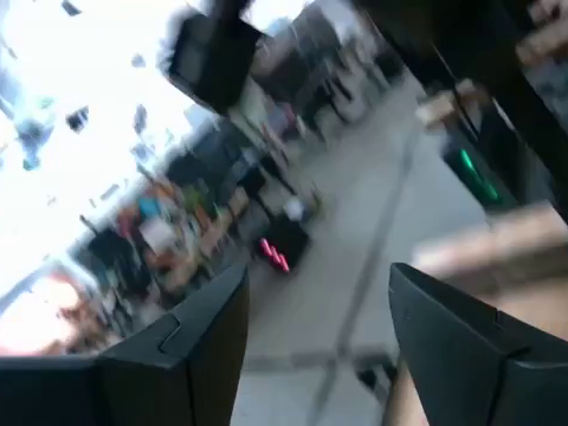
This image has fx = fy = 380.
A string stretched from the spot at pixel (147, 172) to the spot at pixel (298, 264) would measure 2.0 m.
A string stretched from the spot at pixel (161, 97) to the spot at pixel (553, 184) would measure 4.4 m.
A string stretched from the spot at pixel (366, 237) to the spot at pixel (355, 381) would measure 1.5 m.
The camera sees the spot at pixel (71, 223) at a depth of 4.2 m.
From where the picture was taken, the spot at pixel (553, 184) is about 0.5 m away.
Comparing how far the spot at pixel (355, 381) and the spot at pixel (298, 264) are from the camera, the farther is the spot at pixel (298, 264).
